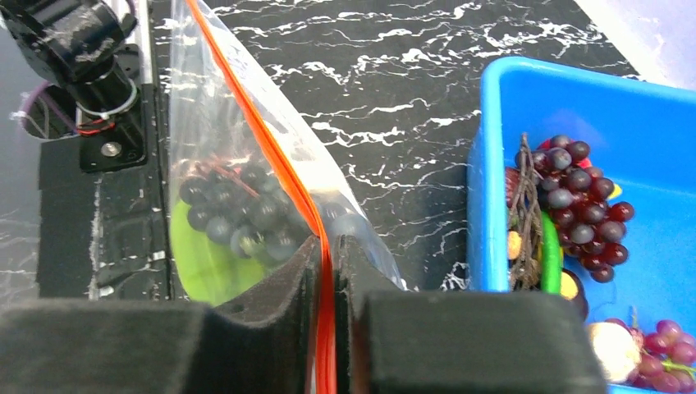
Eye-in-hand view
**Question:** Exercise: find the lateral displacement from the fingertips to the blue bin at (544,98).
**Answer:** About 22.1 centimeters right.

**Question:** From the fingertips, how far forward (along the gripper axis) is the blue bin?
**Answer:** Around 23.7 centimeters to go.

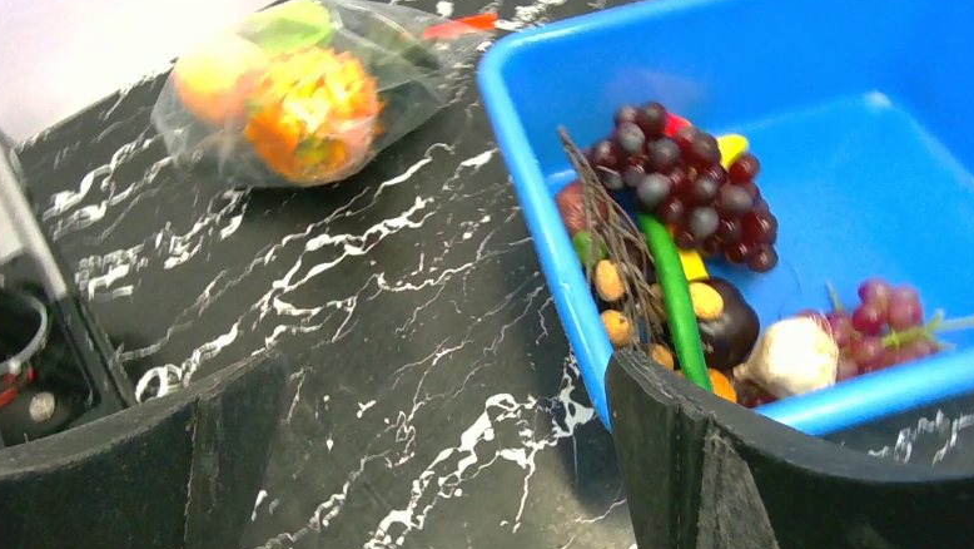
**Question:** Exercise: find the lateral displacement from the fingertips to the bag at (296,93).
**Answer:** About 12.1 centimeters left.

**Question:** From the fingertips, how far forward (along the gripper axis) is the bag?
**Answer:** Around 29.8 centimeters to go.

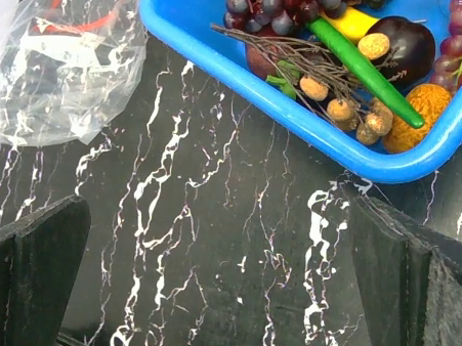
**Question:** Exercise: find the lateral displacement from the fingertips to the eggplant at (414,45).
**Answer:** About 15.0 centimeters right.

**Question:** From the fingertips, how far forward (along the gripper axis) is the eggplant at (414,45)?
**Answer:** Around 20.8 centimeters to go.

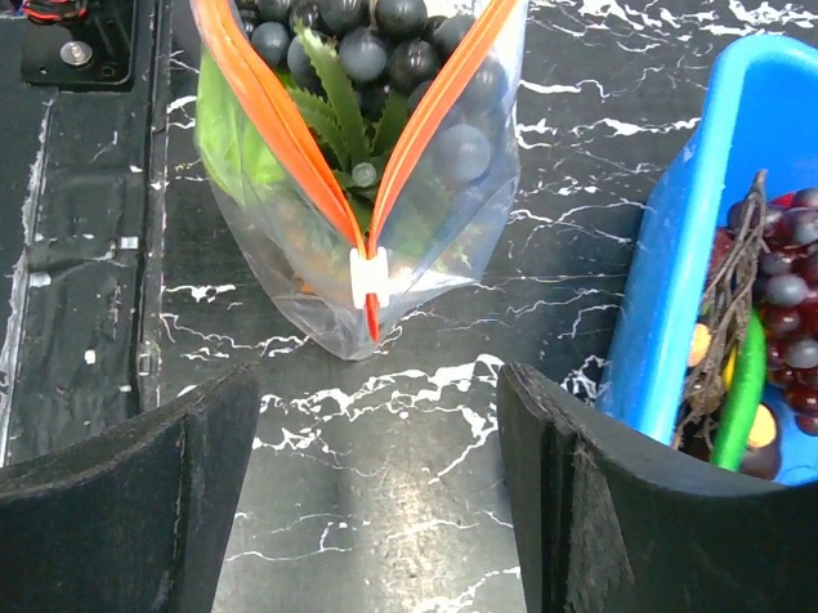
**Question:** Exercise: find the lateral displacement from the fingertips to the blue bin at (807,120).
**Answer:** About 26.2 centimeters right.

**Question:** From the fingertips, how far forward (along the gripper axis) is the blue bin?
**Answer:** Around 22.5 centimeters to go.

